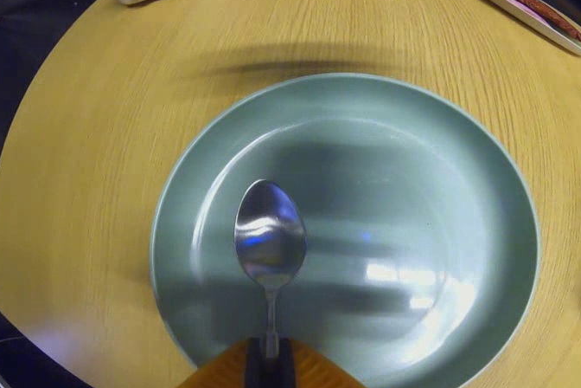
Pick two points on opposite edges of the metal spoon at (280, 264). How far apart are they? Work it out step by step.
Physical size: about 3.2 cm
Opposite edges: (247, 274), (304, 258)
Size in pixels = sqrt((304 - 247)^2 + (274 - 258)^2) = 59 px
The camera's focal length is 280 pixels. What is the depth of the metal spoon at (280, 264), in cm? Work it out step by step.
Distance = focal length * physical size / size in pixels = 280 * 3.2 / 59 = 15.2 cm
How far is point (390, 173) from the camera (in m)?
0.145
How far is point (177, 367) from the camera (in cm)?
18.6
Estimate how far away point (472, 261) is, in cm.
13.1
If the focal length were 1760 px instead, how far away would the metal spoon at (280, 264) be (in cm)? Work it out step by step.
Distance = focal length * physical size / size in pixels = 1760 * 3.2 / 59 = 95.5 cm
